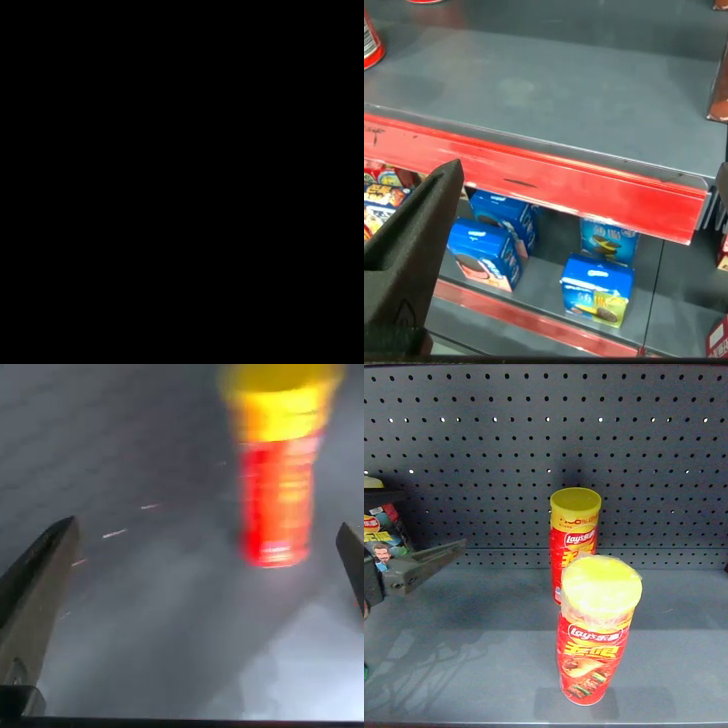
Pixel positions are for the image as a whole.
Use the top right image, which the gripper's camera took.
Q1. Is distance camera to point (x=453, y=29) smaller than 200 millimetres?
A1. No

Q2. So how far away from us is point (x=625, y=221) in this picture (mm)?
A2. 222 millimetres

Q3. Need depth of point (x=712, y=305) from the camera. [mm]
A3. 516 millimetres

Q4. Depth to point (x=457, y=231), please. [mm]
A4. 514 millimetres

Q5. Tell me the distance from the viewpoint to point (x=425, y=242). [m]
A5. 0.087 metres

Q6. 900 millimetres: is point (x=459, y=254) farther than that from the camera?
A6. No

